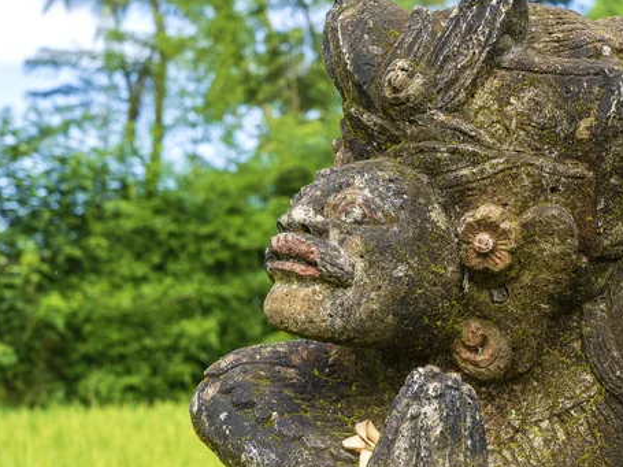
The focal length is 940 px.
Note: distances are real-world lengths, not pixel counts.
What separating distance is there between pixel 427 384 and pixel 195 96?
7.29 meters

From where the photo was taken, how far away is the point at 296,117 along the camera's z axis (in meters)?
9.19

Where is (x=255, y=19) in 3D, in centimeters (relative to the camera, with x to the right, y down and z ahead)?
(-56, -214, 941)

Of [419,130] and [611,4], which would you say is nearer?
[419,130]

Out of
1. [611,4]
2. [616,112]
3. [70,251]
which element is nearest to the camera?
[616,112]

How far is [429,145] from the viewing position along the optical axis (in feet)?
6.31

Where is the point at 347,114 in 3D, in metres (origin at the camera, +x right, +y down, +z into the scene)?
(0.08, -0.26, 2.08)

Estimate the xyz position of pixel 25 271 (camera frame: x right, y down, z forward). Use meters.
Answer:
(-1.96, 0.26, 6.49)

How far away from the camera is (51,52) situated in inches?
465

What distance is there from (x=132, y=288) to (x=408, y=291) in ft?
17.0

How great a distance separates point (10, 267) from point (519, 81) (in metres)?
5.36

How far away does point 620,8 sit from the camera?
923 cm

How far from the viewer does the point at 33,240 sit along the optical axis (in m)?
6.87

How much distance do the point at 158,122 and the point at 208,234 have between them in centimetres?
240

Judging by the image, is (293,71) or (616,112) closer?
(616,112)

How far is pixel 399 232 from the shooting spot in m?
1.84

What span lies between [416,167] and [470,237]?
191mm

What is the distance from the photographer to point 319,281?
185 centimetres

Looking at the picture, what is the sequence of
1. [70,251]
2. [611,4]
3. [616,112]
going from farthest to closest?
[611,4] → [70,251] → [616,112]

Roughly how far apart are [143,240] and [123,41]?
488cm

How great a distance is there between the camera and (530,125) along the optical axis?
73.9 inches

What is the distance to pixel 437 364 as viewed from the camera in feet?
6.53
